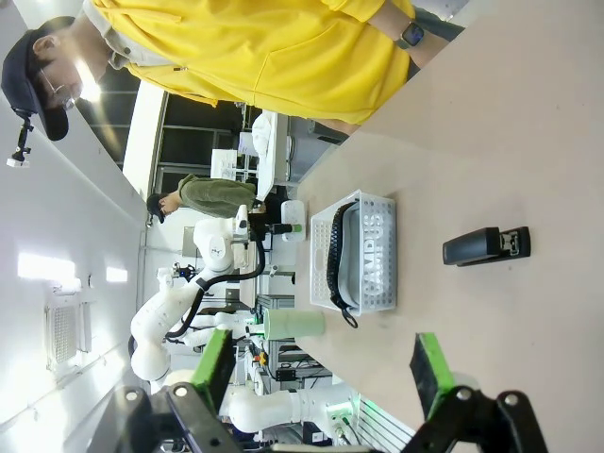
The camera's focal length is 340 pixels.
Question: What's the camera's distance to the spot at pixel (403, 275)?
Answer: roughly 20 in

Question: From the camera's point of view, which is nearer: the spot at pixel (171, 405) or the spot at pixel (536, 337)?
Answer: the spot at pixel (171, 405)

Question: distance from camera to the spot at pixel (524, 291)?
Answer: roughly 12 in

